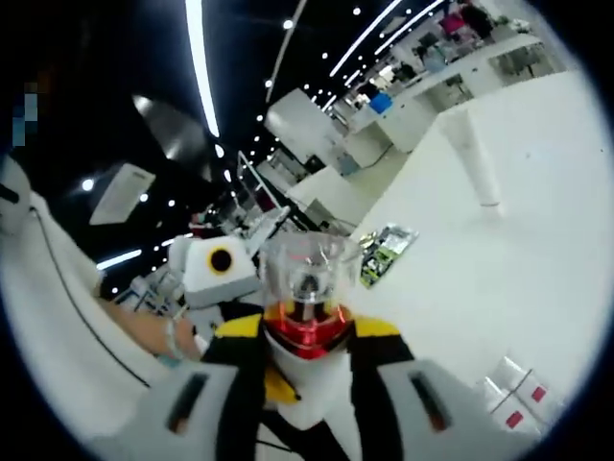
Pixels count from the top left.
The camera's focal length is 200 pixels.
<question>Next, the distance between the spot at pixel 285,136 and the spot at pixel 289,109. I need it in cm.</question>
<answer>approximately 72.2 cm</answer>
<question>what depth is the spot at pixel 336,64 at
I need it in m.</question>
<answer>approximately 4.231 m</answer>
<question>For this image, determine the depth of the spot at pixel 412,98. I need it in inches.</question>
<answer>approximately 72.9 in</answer>
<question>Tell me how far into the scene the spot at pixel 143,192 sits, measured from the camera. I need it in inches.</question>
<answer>approximately 88.2 in</answer>
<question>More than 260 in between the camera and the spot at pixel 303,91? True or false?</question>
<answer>false</answer>
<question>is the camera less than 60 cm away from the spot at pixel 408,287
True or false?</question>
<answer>true</answer>
